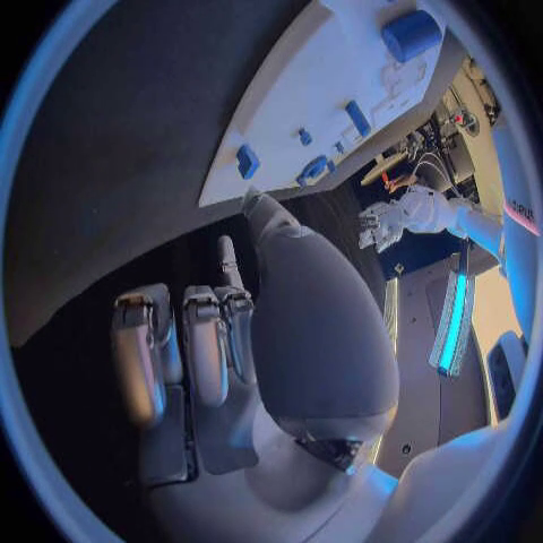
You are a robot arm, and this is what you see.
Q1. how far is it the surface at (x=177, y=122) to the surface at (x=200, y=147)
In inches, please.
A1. 1.5in.

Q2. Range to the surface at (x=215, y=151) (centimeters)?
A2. 13.7cm.

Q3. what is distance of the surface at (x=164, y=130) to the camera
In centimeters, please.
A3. 8.2cm.

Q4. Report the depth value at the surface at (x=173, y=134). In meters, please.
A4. 0.091m.

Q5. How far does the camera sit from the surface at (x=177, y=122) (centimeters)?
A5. 8.4cm.

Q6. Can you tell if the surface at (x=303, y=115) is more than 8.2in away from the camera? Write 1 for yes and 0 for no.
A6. 0

